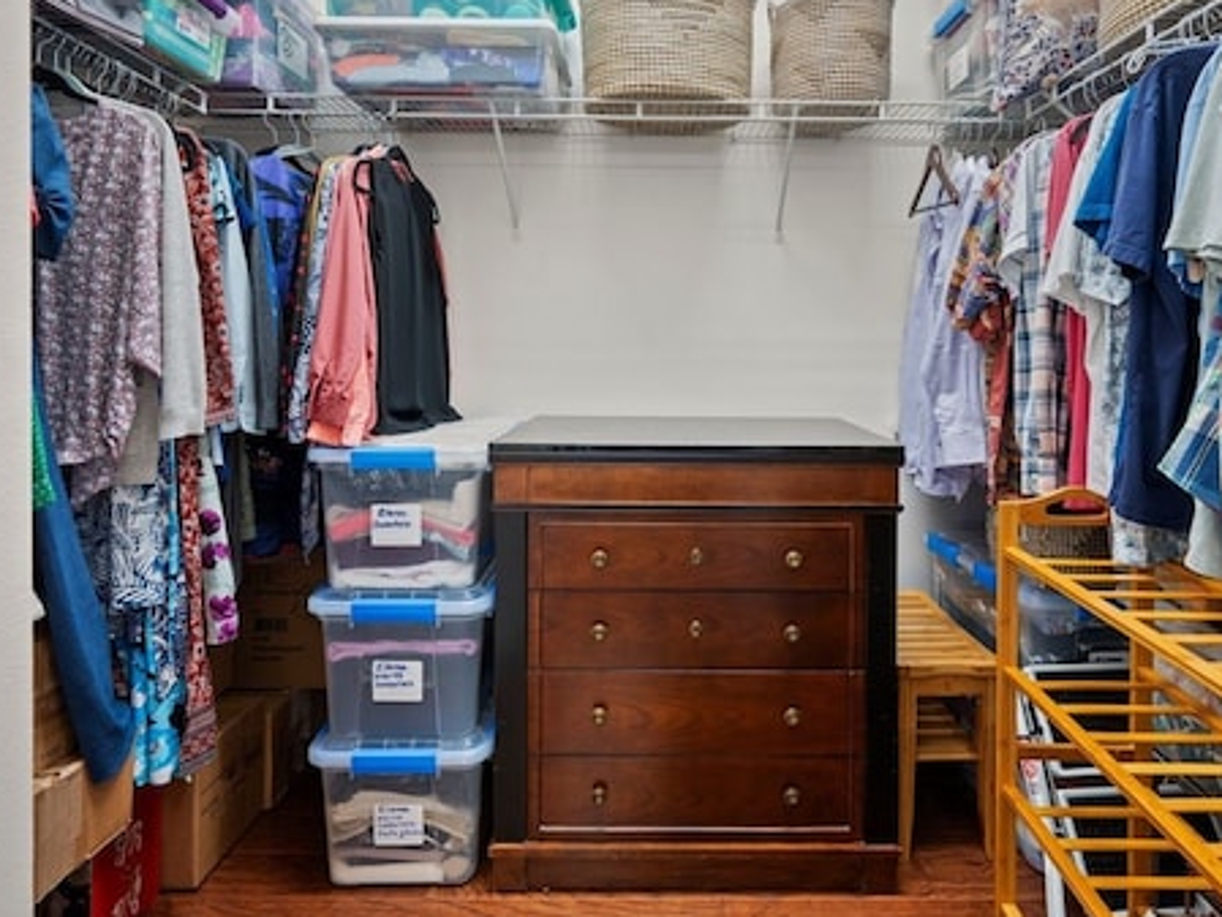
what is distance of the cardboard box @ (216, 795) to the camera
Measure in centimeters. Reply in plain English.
The cardboard box @ (216, 795) has a depth from the camera of 202.9 cm.
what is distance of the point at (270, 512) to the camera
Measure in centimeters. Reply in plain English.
The point at (270, 512) has a depth from the camera of 217.2 cm.
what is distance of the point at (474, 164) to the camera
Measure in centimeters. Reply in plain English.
The point at (474, 164) has a depth from the camera of 252.5 cm.
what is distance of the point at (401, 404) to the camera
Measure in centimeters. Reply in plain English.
The point at (401, 404) has a depth from the camera of 217.4 cm.
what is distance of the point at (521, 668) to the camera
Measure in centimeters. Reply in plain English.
The point at (521, 668) has a depth from the camera of 191.5 cm.
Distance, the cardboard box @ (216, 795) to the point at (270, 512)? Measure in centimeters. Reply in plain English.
The real-world distance between the cardboard box @ (216, 795) and the point at (270, 512) is approximately 56.1 cm.
